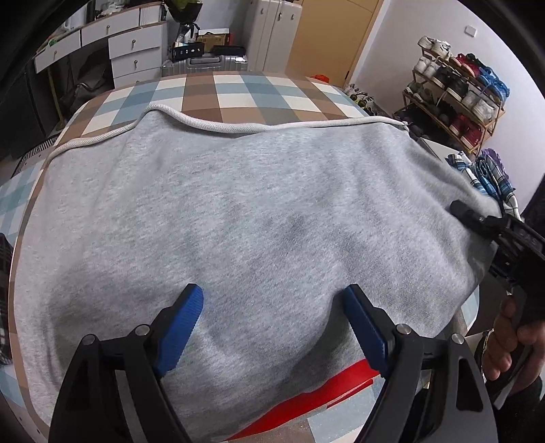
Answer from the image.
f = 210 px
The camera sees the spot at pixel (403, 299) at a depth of 4.9 inches.
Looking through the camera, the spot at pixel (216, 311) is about 4.4 inches away.
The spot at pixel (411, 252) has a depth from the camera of 5.6 inches.
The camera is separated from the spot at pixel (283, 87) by 15.1 inches.
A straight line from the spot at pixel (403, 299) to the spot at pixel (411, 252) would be 1.6 inches long.
